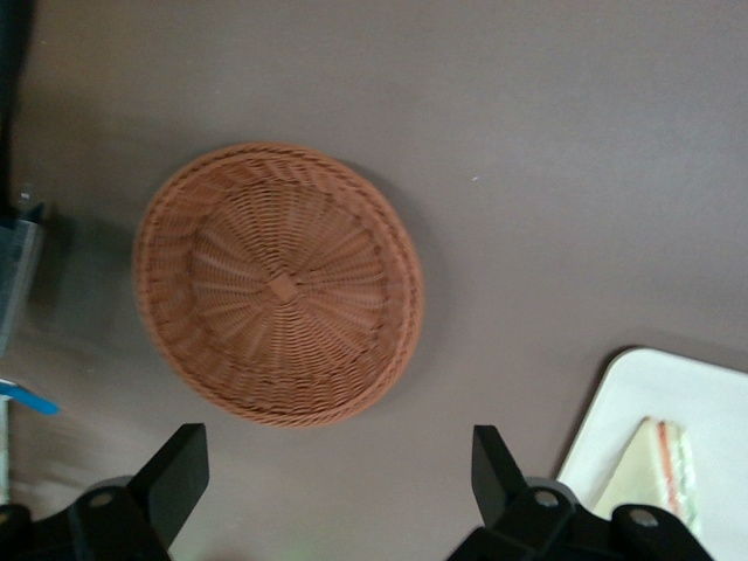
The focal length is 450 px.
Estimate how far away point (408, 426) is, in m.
0.532
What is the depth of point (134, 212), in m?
0.495
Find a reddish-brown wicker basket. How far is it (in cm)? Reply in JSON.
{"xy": [278, 279], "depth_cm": 47.7}
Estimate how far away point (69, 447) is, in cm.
60.9
